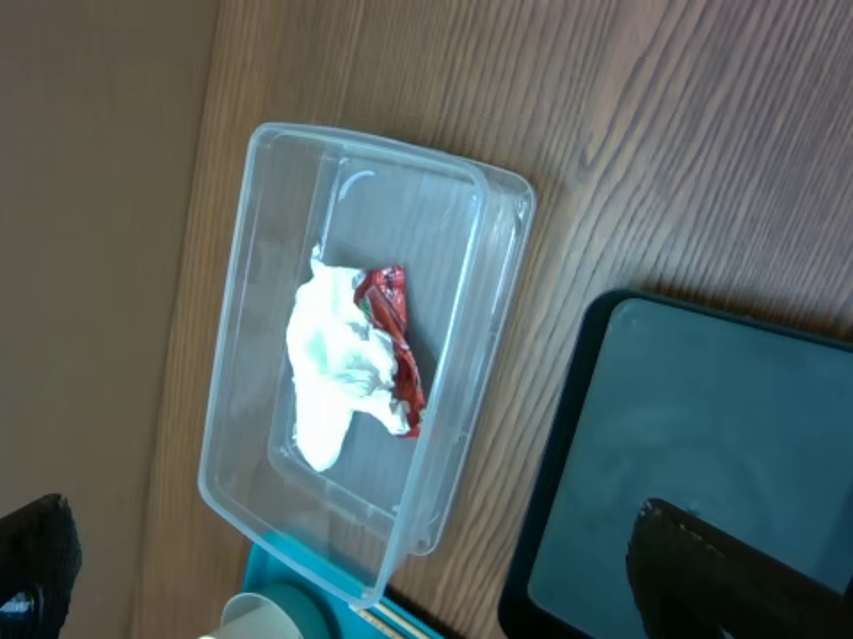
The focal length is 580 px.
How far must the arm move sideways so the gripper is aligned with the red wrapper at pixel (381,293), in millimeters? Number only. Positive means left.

-22

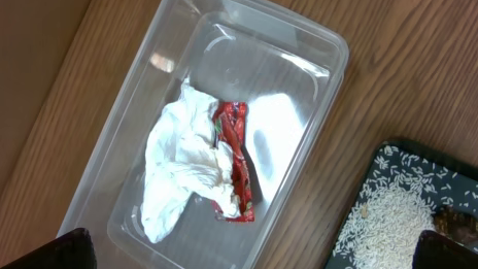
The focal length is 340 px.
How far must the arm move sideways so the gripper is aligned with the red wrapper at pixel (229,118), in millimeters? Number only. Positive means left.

+29

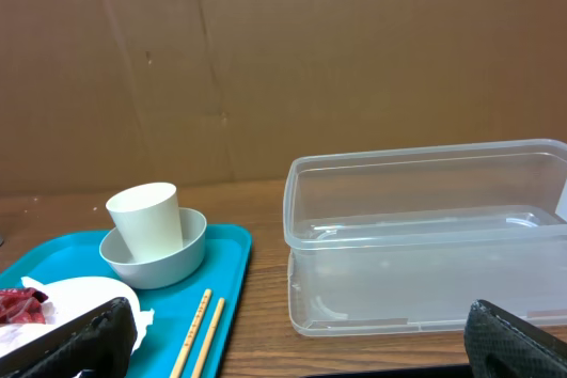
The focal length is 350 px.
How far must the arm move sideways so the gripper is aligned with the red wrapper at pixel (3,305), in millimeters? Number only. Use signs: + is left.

+283

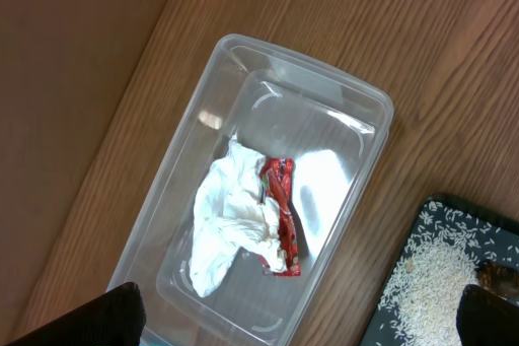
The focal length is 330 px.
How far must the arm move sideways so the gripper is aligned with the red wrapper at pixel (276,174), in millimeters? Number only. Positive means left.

+29

